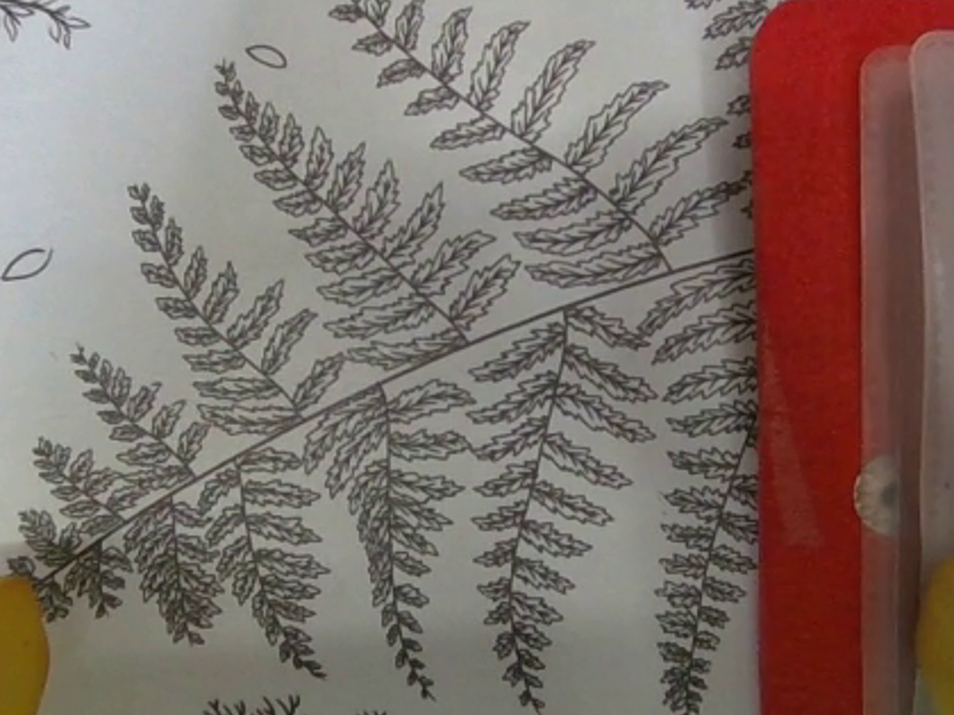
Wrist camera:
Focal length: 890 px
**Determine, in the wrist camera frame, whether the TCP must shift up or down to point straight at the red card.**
up

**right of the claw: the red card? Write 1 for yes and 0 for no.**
1

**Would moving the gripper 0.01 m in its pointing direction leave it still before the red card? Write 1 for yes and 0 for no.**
1

